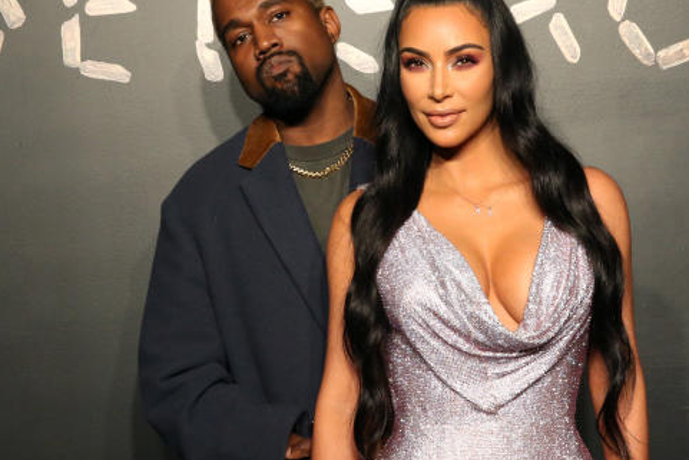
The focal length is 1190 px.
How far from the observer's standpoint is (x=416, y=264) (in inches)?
76.6

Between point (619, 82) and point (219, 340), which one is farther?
point (619, 82)

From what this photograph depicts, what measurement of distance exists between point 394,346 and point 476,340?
0.15 meters

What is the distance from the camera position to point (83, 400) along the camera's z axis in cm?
304

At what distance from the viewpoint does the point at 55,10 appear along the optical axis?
9.94 feet

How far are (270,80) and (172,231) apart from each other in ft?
1.25

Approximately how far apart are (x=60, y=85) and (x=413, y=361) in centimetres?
148

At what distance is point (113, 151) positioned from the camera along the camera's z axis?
302 centimetres

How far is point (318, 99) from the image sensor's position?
2449 mm

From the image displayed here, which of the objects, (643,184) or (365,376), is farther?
(643,184)

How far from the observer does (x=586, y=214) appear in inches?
77.1

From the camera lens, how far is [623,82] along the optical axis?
9.48ft

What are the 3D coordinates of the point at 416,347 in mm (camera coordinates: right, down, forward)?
(117, 192, 1935)

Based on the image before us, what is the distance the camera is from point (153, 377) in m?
2.42

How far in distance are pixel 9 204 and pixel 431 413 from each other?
1552mm

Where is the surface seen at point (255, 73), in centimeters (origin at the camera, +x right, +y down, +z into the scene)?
(-17, -31, 238)

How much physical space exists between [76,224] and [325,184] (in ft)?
2.86

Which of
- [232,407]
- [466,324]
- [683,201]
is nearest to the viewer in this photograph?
[466,324]

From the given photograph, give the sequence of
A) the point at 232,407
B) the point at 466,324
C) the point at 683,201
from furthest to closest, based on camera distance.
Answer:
the point at 683,201, the point at 232,407, the point at 466,324

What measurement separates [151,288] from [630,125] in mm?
1223

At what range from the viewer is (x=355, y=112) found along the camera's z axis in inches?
98.5

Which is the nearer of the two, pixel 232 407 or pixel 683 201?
pixel 232 407

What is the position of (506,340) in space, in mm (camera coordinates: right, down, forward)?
(255, 174, 1861)
